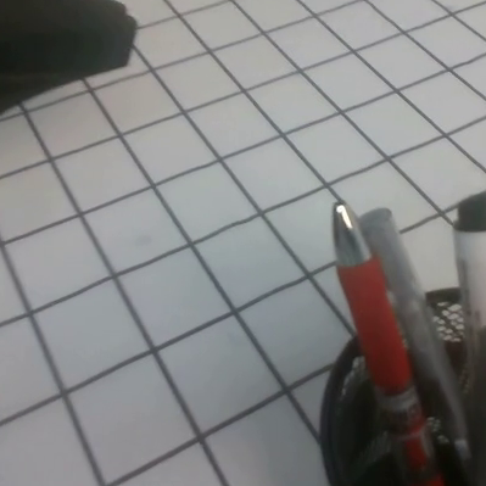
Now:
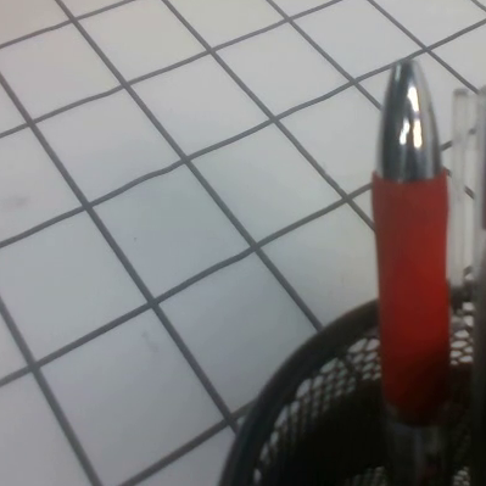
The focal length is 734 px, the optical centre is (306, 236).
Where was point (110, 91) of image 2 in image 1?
[209, 164]
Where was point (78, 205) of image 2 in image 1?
[185, 243]
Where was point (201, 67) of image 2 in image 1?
[275, 147]
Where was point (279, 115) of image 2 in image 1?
[330, 182]
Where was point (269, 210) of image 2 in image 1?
[320, 250]
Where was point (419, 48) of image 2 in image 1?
[440, 134]
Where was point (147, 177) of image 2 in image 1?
[234, 225]
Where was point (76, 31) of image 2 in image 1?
[185, 120]
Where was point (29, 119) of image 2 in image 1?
[152, 183]
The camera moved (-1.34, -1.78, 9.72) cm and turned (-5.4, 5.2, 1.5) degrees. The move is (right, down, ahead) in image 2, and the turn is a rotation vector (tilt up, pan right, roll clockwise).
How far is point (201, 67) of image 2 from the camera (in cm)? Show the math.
In image 1: (275, 147)
Lens distortion: small
Without the rotation = (275, 147) rotated by (5.4, -5.2, -1.5) degrees = (203, 76)
Shift in y = 76 − 67 = 9 px, too small to triangulate
Depth by eye ≈ 30.6 cm
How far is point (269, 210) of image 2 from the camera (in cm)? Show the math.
In image 1: (320, 250)
Lens distortion: small
Without the rotation = (320, 250) rotated by (5.4, -5.2, -1.5) degrees = (253, 181)
Shift in y = 181 − 210 = -29 px
Pixels from centre = 181 − 236 = -55 px
Depth = (focal length × move down − pixels from centre × move ahead) ÷ shift = (734 × (-1.78) − (-55) × 9.72) ÷ (-29) = (-1306.52 − (-534.6)) ÷ (-29) = -771.92 ÷ (-29) = 26.6 cm
